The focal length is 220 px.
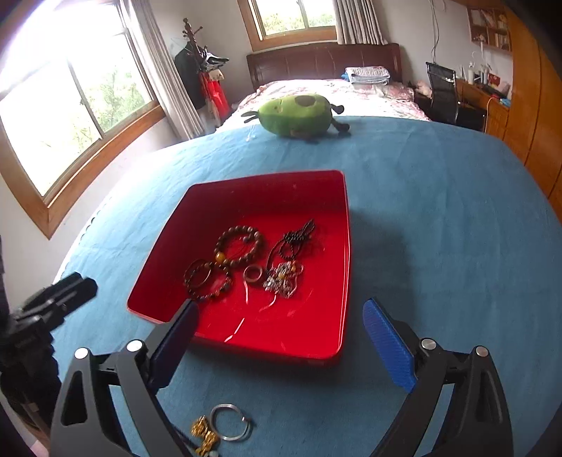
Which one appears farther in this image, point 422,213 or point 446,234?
point 422,213

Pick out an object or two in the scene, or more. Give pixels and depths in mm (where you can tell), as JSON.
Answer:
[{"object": "green avocado plush", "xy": [299, 114], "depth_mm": 432}, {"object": "gold pendant", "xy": [204, 434]}, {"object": "ring", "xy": [253, 273]}, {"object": "silver bangle", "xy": [232, 422]}, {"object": "red tray", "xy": [246, 186], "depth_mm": 318}]

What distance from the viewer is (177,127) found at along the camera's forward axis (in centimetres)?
164.3

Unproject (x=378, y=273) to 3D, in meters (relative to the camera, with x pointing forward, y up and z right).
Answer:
(0.239, -0.040, 0.117)

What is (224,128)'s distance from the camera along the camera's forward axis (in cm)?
162.6

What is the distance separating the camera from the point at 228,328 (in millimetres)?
238

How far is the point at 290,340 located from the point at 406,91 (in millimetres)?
2428

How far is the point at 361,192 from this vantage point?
32.5cm

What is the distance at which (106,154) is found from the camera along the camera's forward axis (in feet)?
3.565

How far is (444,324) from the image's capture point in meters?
0.176

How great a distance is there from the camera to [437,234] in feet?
0.808

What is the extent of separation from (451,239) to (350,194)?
17.5 cm

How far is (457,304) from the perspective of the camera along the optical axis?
18.4 centimetres

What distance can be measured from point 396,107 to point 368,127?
134.1 cm

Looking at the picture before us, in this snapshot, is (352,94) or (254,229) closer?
(254,229)

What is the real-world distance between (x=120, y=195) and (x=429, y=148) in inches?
35.74

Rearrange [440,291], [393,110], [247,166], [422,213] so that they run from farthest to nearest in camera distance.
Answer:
[393,110]
[247,166]
[422,213]
[440,291]

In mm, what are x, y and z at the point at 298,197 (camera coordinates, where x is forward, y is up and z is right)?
(313, 62, 27)
